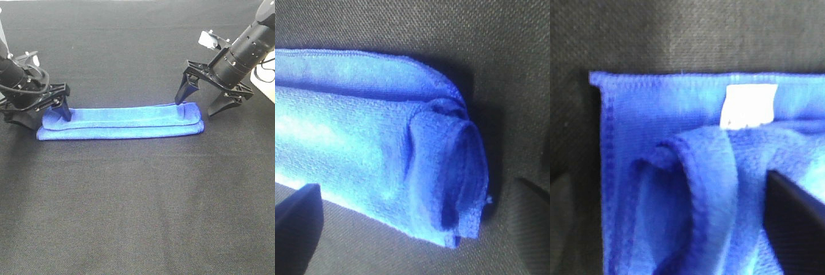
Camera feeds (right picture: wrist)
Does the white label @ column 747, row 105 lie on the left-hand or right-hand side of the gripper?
Right
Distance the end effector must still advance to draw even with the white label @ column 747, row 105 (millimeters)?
27mm
